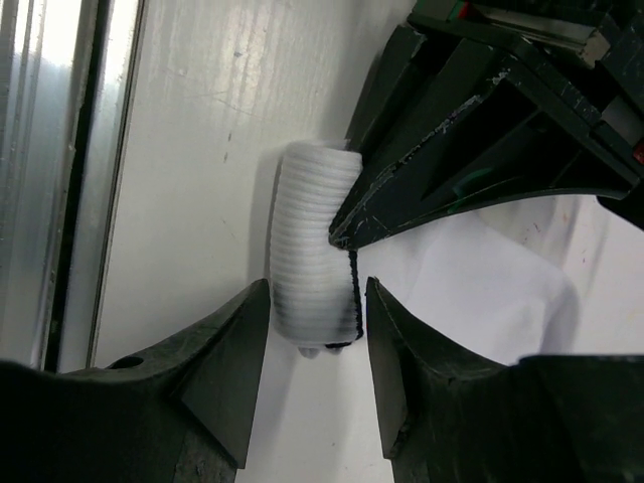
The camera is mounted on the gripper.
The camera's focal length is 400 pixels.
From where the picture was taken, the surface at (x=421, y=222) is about 15 cm away.
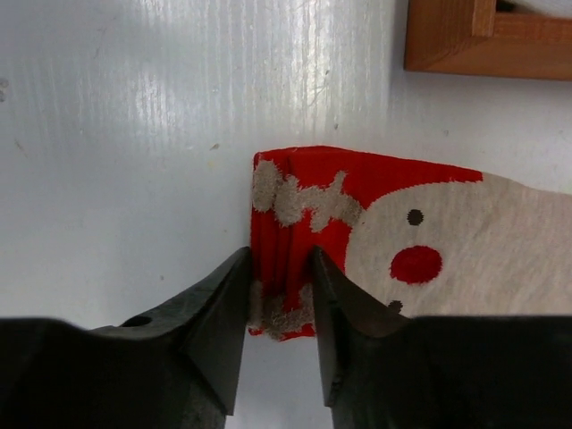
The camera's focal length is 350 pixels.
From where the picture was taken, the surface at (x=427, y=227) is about 14 cm away.
